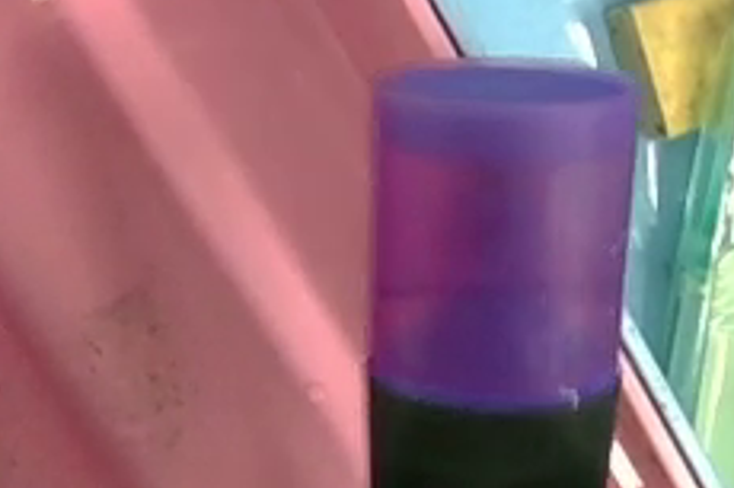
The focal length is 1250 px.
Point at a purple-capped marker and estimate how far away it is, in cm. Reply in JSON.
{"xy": [496, 250], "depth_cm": 11.3}
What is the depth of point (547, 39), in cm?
20.4
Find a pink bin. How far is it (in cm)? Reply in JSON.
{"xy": [78, 250], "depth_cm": 19.6}
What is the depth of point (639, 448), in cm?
15.4
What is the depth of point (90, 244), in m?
0.196
